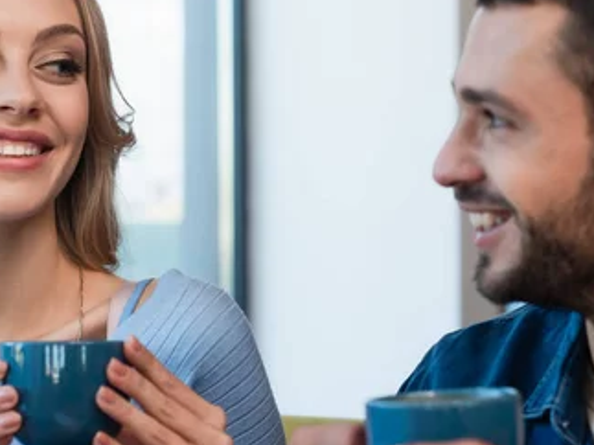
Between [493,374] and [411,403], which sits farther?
[493,374]

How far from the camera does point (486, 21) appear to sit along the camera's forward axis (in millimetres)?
1349

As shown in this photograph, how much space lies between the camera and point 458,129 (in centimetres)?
134

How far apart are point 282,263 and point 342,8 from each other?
0.63m

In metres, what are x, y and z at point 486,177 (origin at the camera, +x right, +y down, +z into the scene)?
(0.17, -0.04, 1.31)

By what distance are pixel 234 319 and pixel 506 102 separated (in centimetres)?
58

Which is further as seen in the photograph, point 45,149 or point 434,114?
point 434,114

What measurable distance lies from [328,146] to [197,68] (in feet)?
1.18

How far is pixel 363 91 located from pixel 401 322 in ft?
1.80

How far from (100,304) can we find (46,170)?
21cm

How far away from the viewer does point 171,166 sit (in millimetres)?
3315

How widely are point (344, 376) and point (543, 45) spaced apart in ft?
7.11

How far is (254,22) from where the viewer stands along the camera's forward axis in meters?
3.52

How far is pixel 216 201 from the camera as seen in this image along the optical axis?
11.4 ft

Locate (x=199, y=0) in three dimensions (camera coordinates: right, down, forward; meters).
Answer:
(-0.23, -0.53, 3.44)

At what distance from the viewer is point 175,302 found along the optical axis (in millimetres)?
1721

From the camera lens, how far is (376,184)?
3380mm

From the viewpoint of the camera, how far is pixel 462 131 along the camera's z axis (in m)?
1.34

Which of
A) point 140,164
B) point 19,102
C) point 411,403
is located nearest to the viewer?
point 411,403

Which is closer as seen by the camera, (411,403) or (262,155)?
(411,403)

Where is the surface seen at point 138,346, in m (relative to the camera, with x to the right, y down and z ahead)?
(-0.14, 0.11, 1.26)

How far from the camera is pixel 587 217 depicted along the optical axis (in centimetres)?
128

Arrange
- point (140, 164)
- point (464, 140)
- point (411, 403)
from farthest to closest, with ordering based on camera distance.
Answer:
1. point (140, 164)
2. point (464, 140)
3. point (411, 403)
